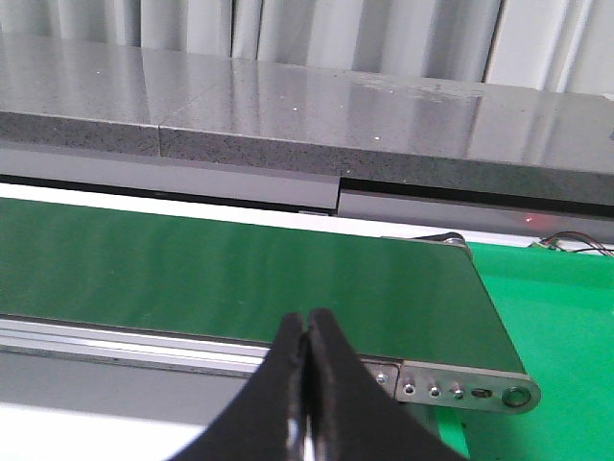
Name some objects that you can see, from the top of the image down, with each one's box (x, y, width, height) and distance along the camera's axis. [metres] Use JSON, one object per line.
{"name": "dark green metal-framed panel", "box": [0, 199, 523, 174], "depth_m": 0.335}
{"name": "black plastic part", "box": [414, 231, 51, 12], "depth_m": 0.431}

